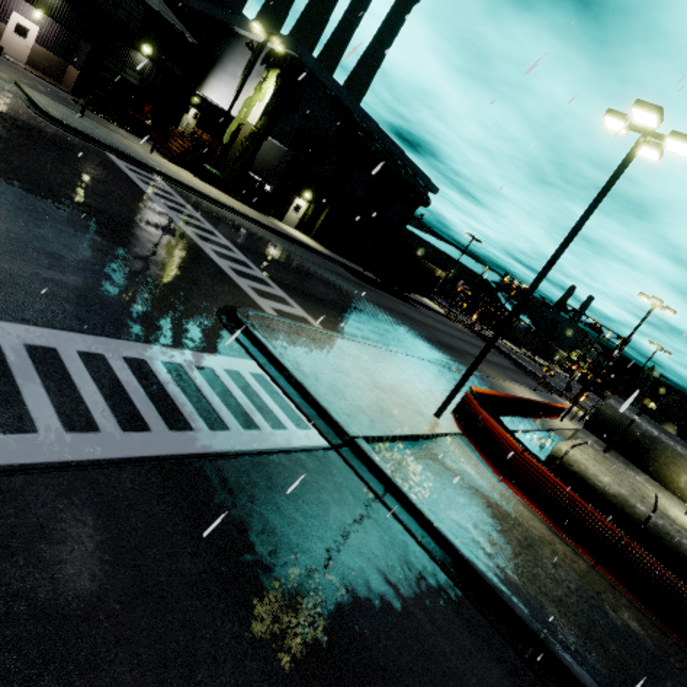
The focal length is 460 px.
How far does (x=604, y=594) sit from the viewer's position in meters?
10.2

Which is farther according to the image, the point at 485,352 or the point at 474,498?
the point at 485,352

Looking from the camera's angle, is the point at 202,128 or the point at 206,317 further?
the point at 202,128

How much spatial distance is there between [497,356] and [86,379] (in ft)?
160

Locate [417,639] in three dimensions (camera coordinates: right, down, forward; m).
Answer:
(0.96, 3.81, 5.89)

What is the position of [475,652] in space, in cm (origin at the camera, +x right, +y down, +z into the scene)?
(183, 426, 628)

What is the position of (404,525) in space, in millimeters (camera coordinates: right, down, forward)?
(1087, 3184, 8069)

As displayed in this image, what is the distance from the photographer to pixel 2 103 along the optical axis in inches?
741

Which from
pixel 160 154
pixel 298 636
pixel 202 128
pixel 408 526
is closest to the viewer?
pixel 298 636

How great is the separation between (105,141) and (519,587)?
2532 centimetres

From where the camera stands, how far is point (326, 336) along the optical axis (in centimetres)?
1525

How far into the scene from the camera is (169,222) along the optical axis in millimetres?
17590

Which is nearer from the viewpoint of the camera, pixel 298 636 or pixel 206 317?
pixel 298 636

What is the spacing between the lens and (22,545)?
4.24 metres

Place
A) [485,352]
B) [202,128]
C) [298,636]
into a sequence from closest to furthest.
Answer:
1. [298,636]
2. [485,352]
3. [202,128]

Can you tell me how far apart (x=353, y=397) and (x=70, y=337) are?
249 inches

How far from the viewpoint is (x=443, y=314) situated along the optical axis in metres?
55.5

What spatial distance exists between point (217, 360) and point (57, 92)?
1163 inches

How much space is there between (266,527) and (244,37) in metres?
37.9

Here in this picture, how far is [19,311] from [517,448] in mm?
11763

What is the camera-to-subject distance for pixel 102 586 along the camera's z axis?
4305 mm

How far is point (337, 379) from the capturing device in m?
12.1

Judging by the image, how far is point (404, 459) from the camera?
1129 centimetres
